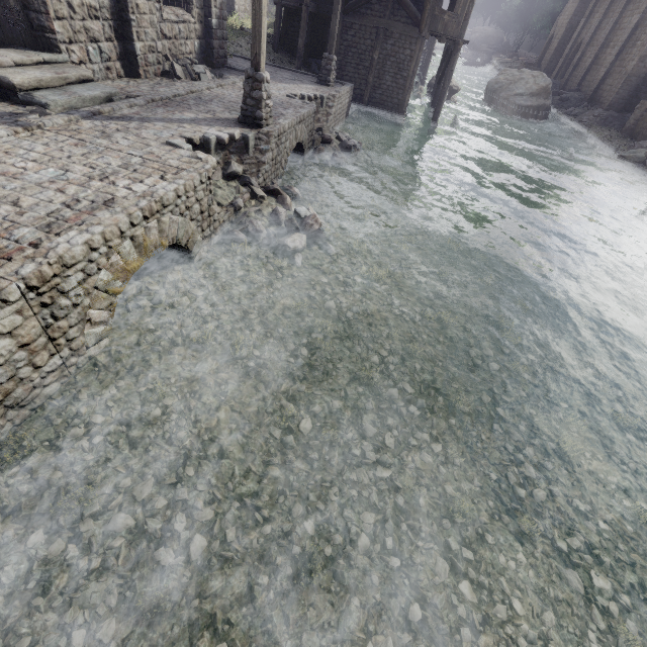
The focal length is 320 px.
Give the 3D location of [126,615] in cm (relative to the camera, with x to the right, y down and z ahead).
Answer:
(-196, 291, 322)

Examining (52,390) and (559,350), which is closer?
(52,390)

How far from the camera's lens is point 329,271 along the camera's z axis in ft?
26.5

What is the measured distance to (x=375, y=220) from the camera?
10.7m

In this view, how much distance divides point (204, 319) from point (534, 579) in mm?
6317

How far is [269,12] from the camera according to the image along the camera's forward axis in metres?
35.6

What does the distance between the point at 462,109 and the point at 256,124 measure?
97.0ft

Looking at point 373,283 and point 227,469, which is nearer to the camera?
point 227,469

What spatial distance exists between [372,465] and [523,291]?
7.64m

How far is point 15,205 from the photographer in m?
4.67

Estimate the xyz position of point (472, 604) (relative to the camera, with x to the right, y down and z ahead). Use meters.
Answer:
(1.83, 3.43, 3.96)

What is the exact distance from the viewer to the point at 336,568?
390cm

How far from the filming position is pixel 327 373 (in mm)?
5891

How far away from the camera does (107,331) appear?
5109 mm

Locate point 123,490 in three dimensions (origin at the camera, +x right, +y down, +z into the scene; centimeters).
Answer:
(-242, 203, 392)

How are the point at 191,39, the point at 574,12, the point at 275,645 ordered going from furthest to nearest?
the point at 574,12 → the point at 191,39 → the point at 275,645

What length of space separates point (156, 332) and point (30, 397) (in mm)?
1848

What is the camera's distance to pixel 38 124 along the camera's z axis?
6648mm

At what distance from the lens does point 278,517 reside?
13.6 feet

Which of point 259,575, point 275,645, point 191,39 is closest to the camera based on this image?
point 275,645

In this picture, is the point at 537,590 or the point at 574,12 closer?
the point at 537,590

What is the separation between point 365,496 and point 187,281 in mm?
5125

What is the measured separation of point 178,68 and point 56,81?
17.7ft
